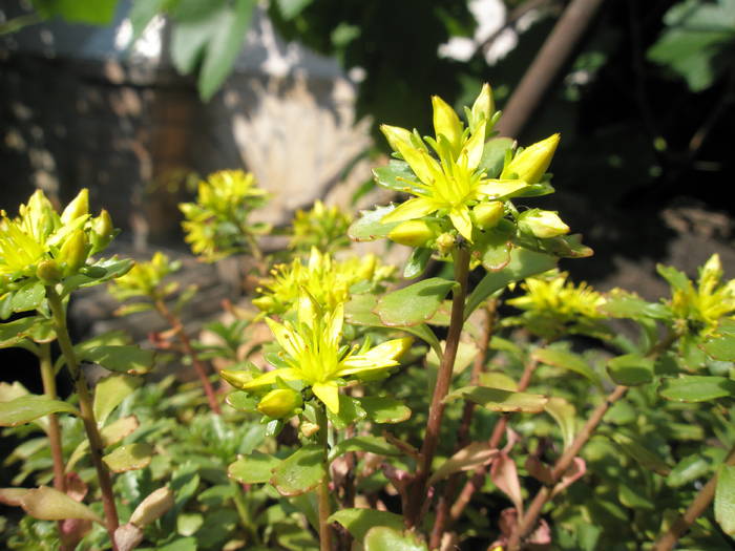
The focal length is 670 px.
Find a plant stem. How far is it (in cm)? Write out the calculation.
Pixel: (439, 390)
Edge pixels: (410, 527), (468, 252)
Size in the image = sqrt((468 - 410)^2 + (527 - 252)^2) = 281 px
Real size: about 4.0 cm
Distance = focal length * real size / size in the image = 670 * 4.0 / 281 = 9.5 cm
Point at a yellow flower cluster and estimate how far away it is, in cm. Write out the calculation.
Pixel: (319, 280)
Edge pixels: (253, 300), (394, 267)
Size in the image = sqrt((394 - 253)^2 + (300 - 267)^2) = 145 px
Real size: about 2.5 cm
Distance = focal length * real size / size in the image = 670 * 2.5 / 145 = 11.6 cm
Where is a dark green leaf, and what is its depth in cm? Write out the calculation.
Pixel: (500, 399)
Edge pixels: (446, 395), (545, 405)
Size in the image = sqrt((545 - 446)^2 + (405 - 395)^2) = 100 px
Real size: about 1.4 cm
Distance = focal length * real size / size in the image = 670 * 1.4 / 100 = 9.4 cm
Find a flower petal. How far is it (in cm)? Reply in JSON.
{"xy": [272, 378], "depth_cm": 8.7}
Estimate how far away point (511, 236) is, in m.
0.09
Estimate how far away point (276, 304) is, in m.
0.11
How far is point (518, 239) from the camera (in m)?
0.09
